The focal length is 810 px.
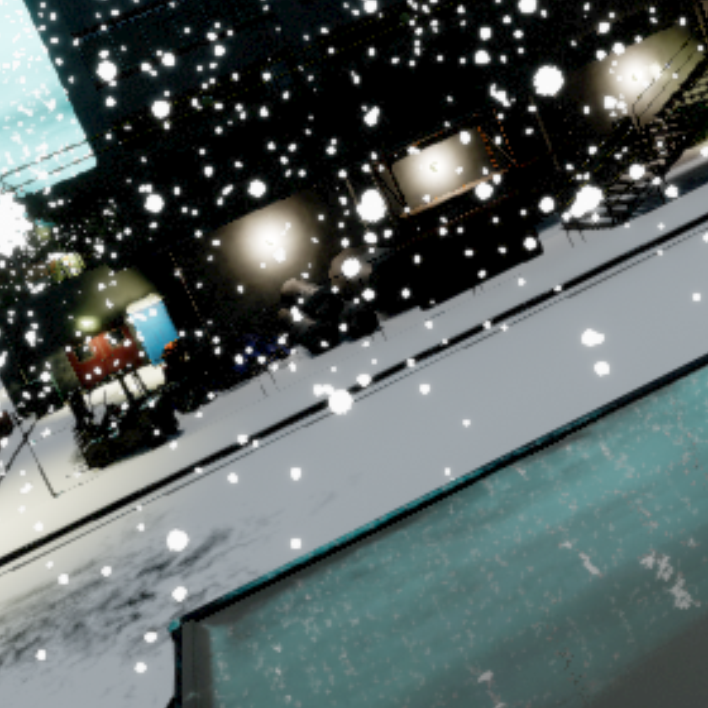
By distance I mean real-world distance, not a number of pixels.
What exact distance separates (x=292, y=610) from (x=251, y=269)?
27.0 metres

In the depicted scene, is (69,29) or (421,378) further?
(69,29)

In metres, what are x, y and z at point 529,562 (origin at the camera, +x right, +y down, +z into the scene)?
(0.54, 0.64, 2.70)

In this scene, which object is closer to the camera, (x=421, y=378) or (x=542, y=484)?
(x=542, y=484)

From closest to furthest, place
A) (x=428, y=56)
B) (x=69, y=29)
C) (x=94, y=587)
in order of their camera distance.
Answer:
1. (x=94, y=587)
2. (x=69, y=29)
3. (x=428, y=56)

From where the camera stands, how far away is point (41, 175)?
10.0 m

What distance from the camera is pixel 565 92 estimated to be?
31.6m

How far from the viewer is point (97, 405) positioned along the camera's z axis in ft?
105

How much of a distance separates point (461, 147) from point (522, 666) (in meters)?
30.1

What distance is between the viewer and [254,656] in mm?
2822

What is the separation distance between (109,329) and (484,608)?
35649 mm

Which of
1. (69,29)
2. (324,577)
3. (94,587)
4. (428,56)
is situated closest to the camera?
(324,577)

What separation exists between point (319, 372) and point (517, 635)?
19.2 metres

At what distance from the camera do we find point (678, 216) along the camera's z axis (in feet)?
71.1

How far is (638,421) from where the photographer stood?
10.9ft

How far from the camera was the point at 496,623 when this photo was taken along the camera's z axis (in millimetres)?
2475

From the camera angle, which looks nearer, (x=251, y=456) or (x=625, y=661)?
(x=625, y=661)

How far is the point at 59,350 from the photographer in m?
35.7

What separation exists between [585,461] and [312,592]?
1.13 meters

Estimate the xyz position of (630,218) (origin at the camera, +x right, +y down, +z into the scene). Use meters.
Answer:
(8.10, -4.12, 24.45)

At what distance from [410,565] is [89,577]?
13595mm

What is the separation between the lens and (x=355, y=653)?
2.61 metres

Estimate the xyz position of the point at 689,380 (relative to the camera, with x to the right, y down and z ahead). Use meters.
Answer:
(1.36, 0.09, 3.47)
